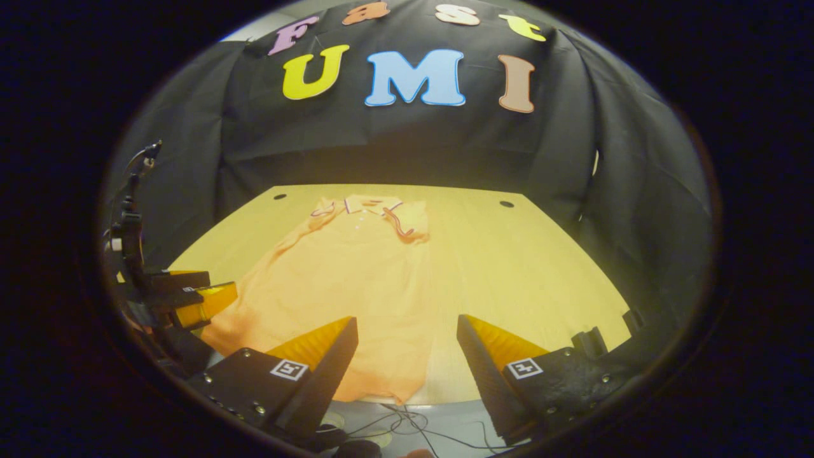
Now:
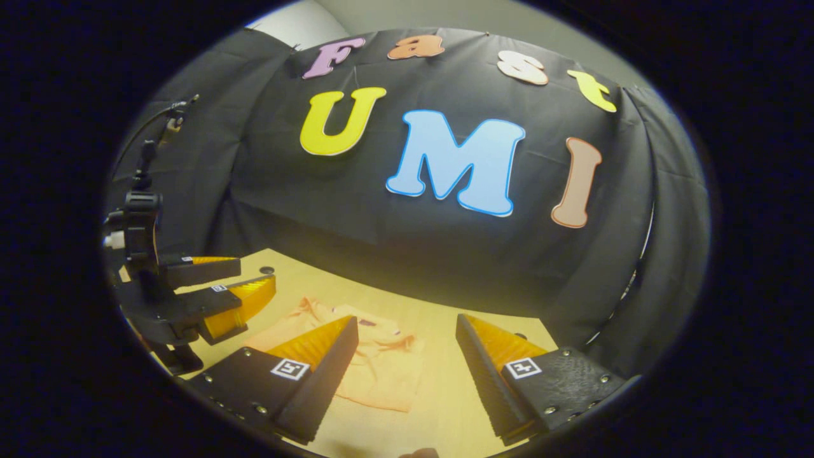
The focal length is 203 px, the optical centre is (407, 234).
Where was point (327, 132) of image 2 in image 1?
[307, 82]
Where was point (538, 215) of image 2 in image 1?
[489, 104]
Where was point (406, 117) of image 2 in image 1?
[369, 58]
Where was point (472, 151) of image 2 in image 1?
[425, 69]
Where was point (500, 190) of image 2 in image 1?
[452, 89]
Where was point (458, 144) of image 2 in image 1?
[413, 67]
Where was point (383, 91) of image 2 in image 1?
[346, 46]
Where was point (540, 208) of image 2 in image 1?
[489, 100]
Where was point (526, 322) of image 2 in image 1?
[511, 196]
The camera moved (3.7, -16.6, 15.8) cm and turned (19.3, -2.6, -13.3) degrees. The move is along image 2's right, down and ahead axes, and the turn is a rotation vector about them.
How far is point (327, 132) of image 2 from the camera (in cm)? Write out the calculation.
In image 1: (307, 82)
Lens distortion: too large to triangulate
Depth ≈ 53.7 cm
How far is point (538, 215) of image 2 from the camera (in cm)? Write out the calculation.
In image 1: (489, 104)
Lens distortion: too large to triangulate
Depth ≈ 45.7 cm
